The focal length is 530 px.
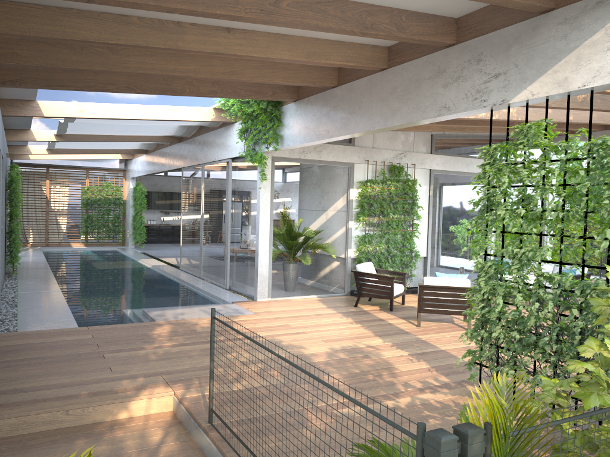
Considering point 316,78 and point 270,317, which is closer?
point 316,78

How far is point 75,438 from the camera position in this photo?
4216 millimetres

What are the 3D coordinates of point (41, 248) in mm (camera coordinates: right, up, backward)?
(-9667, -734, -19417)

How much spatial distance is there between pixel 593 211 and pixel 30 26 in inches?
192

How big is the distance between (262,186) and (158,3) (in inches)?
204

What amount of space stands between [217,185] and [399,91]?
6369 mm

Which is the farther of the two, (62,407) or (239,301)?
(239,301)

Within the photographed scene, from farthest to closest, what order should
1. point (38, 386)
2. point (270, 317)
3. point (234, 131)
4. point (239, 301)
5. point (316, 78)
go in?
1. point (234, 131)
2. point (239, 301)
3. point (270, 317)
4. point (316, 78)
5. point (38, 386)

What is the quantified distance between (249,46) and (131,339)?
385 centimetres

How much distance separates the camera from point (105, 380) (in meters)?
5.09

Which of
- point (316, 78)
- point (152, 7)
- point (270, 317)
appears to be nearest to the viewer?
point (152, 7)

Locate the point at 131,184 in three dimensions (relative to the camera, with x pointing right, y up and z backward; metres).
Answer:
(-6.78, 1.71, -20.61)

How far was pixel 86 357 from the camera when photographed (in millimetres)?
5803

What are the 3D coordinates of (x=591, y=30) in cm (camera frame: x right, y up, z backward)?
(219, 152, -404)

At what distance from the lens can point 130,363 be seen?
18.6ft

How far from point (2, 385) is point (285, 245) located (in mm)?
5696

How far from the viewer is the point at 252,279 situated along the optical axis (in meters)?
10.1

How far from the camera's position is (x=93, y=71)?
19.3 feet

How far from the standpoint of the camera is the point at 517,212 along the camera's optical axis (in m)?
4.71

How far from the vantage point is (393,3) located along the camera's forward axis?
4819 millimetres

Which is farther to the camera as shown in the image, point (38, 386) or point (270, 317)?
point (270, 317)

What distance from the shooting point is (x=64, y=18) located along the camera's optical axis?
15.2ft

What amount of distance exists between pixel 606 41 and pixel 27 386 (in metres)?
5.66
